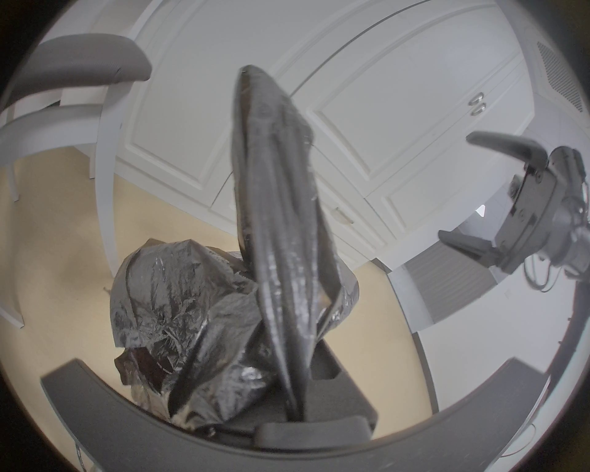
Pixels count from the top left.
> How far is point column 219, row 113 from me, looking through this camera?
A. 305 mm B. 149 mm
A. 305 mm
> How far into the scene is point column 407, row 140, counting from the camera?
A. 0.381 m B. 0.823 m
A. 0.381 m
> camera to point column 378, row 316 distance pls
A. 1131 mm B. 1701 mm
A. 1131 mm
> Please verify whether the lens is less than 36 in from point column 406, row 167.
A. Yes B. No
A. Yes
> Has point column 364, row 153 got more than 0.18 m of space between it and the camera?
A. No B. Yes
B. Yes
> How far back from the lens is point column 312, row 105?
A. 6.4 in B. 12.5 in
B. 12.5 in
